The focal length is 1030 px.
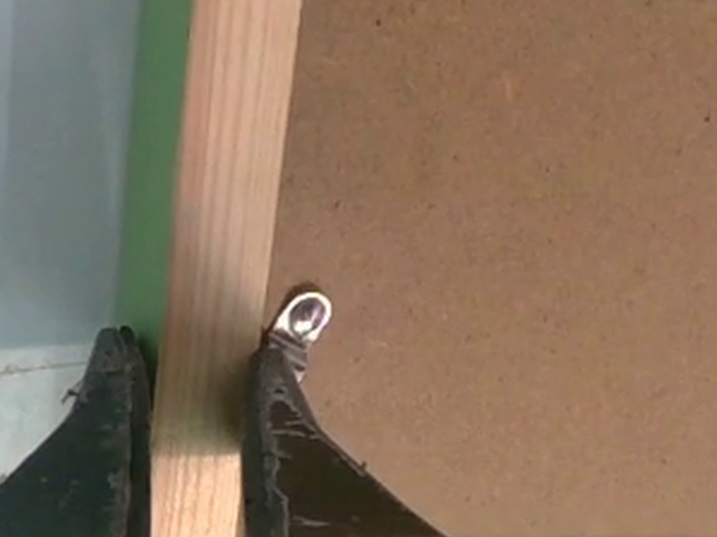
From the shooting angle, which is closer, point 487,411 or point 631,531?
point 487,411

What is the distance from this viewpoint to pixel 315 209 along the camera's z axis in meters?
0.156

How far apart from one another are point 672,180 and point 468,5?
0.182 feet

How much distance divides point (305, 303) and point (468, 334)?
0.106ft

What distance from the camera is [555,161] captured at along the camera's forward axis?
0.573 ft

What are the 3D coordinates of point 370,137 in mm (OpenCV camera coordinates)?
(1, -20, 156)

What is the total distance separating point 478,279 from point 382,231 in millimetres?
22

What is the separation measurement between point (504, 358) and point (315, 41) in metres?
0.068

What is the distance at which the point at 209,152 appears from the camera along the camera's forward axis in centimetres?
13.4

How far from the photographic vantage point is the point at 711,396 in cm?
21.4

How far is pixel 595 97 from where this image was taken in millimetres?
174

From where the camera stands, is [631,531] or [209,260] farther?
[631,531]

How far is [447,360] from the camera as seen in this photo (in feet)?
0.586

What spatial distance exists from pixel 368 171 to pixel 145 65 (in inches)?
1.51

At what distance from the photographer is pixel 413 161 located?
0.161m

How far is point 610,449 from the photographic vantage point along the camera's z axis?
0.675ft

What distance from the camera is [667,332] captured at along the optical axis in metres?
0.202

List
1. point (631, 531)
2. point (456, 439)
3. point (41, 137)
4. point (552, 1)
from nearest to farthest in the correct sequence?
point (41, 137) → point (552, 1) → point (456, 439) → point (631, 531)

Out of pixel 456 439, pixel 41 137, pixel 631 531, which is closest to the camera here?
pixel 41 137

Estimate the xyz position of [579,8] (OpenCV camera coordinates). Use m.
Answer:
(0.034, -0.041, 0.166)

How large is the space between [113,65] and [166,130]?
0.045 feet

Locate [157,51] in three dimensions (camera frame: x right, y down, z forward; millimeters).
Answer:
(-27, -29, 136)
